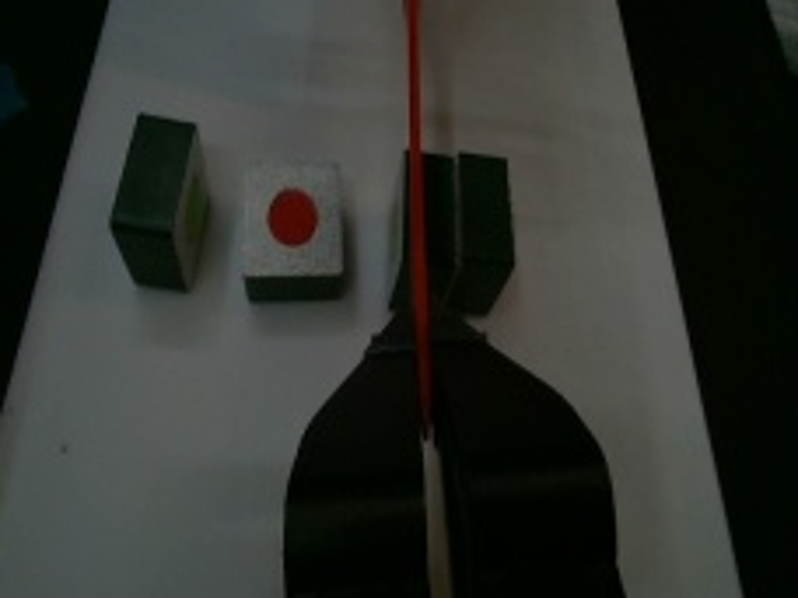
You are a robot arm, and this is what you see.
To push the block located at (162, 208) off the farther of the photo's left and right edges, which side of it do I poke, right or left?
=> left
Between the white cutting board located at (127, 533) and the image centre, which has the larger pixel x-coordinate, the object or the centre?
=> the centre
